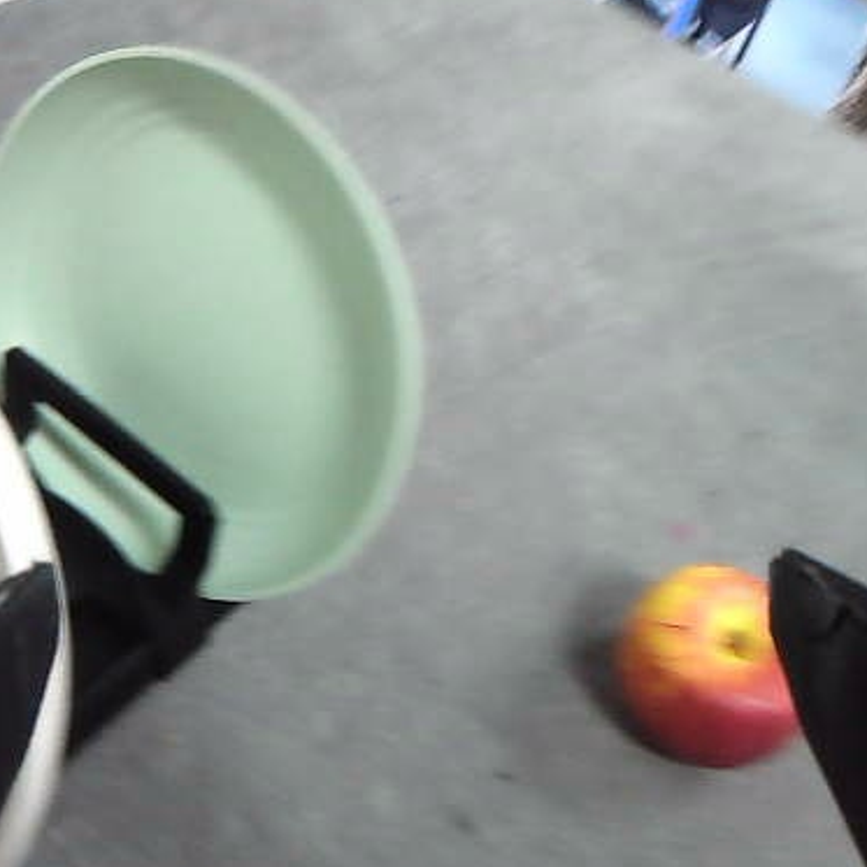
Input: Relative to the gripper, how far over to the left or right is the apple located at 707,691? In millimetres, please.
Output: 105 to the right
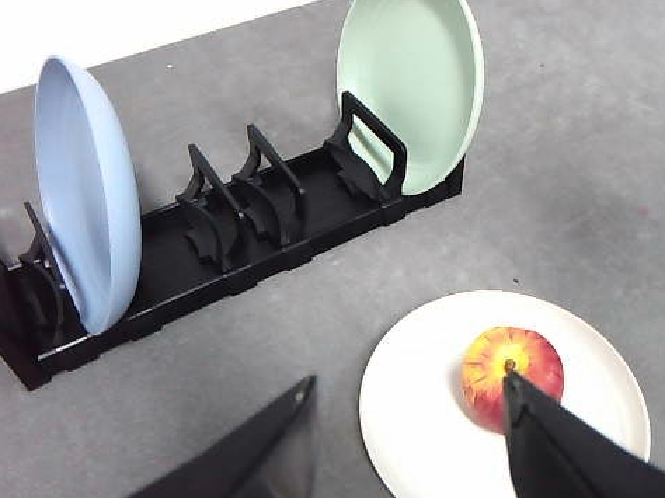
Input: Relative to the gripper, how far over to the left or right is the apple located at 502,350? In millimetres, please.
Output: 62 to the right
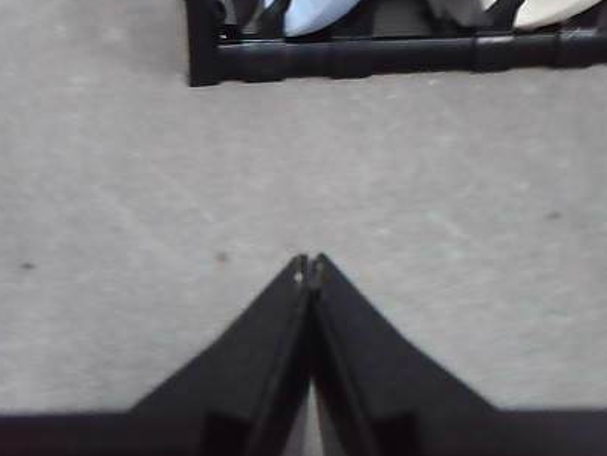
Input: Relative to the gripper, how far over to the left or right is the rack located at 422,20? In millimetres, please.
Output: 72 to the right
